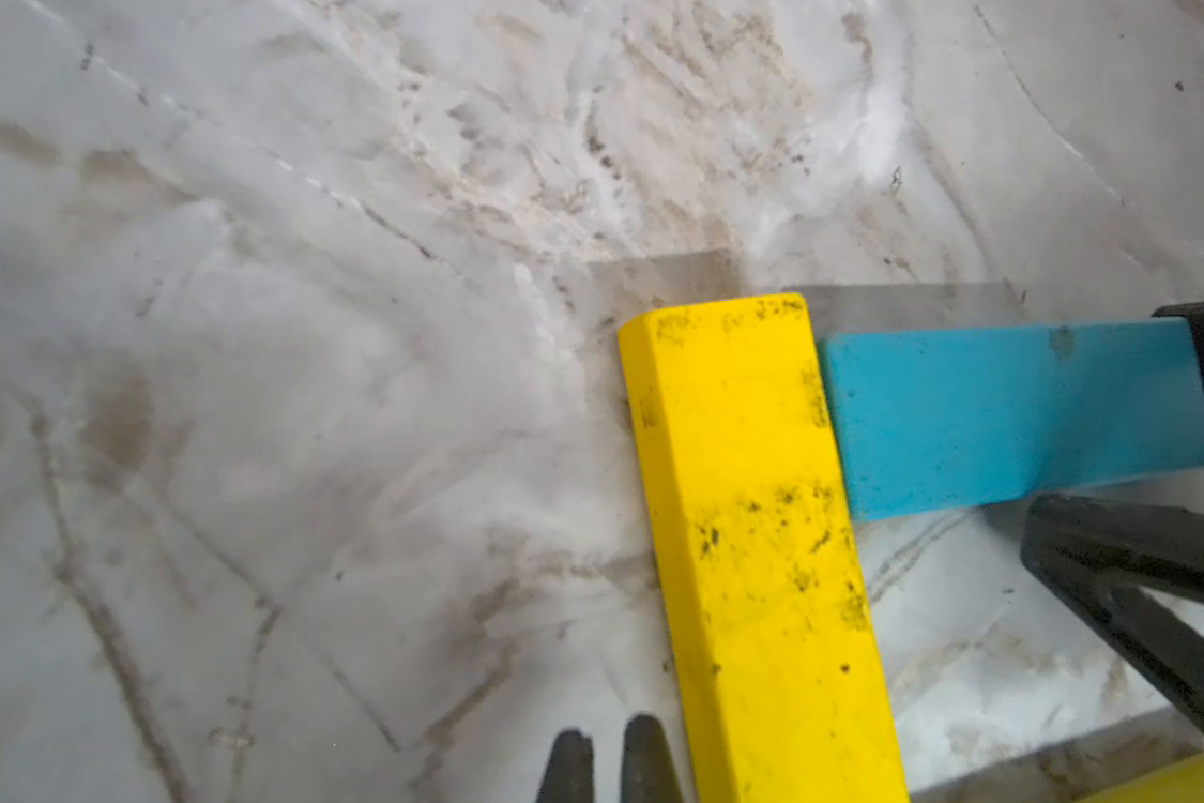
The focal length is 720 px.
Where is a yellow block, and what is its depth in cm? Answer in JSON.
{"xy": [776, 651], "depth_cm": 10.9}
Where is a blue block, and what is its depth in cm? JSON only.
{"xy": [969, 415], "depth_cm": 12.8}
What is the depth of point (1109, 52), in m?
0.178
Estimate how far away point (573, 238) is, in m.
0.125
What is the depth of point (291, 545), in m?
0.104
